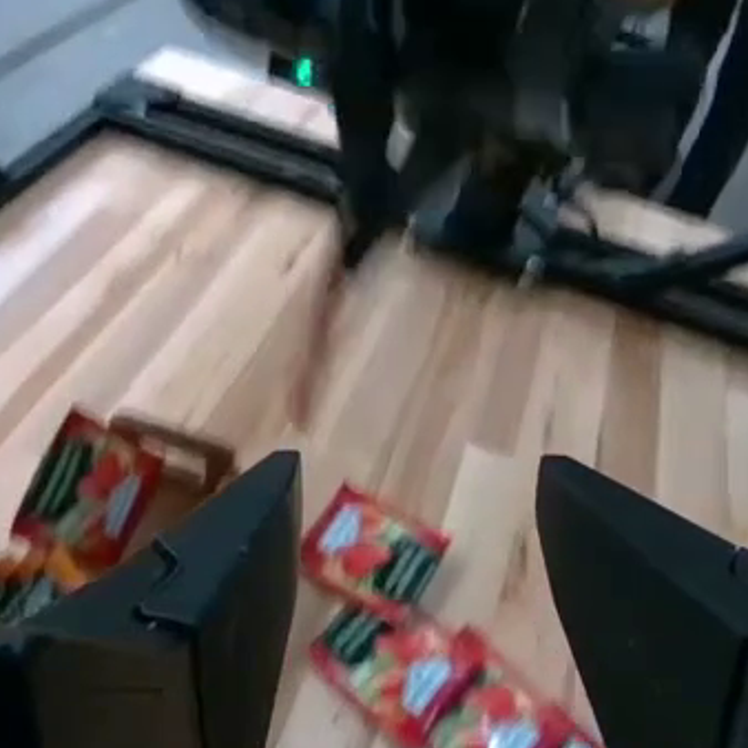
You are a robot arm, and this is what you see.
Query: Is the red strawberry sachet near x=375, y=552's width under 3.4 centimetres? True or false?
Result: false
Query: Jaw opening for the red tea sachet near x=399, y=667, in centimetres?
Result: Somewhere near 7.5 centimetres.
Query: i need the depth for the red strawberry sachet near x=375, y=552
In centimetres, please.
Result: Estimated at 41.8 centimetres.
